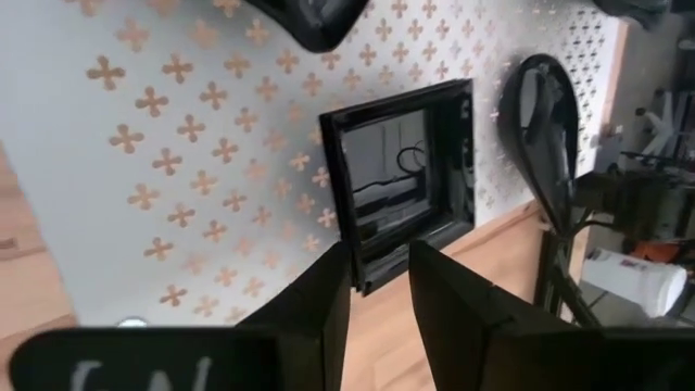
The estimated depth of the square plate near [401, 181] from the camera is 5.5 inches.
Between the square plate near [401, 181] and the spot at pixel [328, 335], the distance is 3.5 inches.
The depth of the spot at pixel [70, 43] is 3.0 inches.
